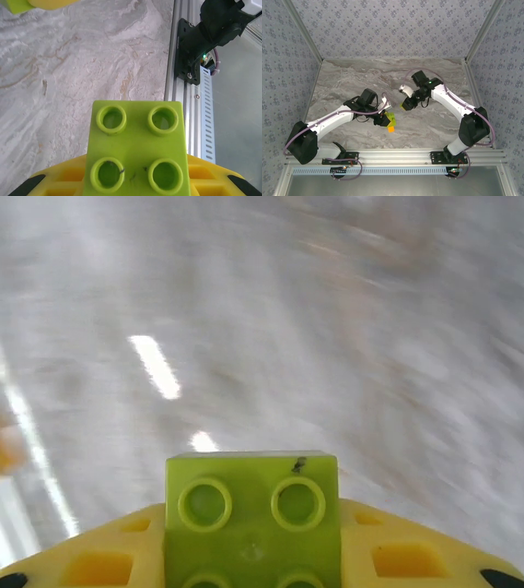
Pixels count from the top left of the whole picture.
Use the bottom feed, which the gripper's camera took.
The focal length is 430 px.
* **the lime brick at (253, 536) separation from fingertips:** 0.7 inches
